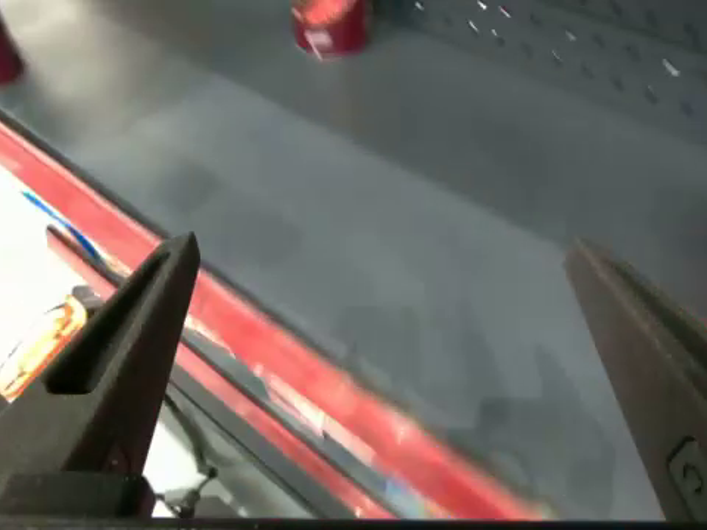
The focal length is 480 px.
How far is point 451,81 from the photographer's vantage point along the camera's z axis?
37.3 centimetres

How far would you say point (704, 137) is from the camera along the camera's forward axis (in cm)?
33.1

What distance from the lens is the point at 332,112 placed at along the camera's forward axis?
36.0cm

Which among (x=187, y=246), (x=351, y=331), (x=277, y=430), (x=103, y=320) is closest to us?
(x=103, y=320)

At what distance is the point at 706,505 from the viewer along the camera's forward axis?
0.075m

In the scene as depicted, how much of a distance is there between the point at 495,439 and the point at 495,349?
1.84 inches

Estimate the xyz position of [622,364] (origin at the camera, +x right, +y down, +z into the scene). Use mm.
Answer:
(55, 20, 98)

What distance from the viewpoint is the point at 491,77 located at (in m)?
0.374

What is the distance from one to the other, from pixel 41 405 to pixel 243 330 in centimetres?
21.2

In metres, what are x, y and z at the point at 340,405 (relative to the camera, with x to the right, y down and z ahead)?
(-0.007, 0.075, 0.256)

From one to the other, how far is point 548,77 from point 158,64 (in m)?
0.316

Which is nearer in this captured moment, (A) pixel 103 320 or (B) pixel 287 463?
(A) pixel 103 320

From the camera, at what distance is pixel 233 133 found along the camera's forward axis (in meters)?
0.353

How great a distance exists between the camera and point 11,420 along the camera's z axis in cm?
7.0

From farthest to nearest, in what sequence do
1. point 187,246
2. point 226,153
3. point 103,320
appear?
point 226,153, point 187,246, point 103,320

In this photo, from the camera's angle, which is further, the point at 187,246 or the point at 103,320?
the point at 187,246

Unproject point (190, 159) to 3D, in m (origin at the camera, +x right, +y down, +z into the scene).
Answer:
(-0.116, -0.075, 0.340)

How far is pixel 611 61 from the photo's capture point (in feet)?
1.157

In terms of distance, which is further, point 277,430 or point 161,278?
point 277,430

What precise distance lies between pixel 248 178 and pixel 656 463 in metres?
0.289

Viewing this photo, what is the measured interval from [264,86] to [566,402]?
308mm

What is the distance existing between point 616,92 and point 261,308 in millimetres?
303

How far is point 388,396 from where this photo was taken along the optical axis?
0.818ft
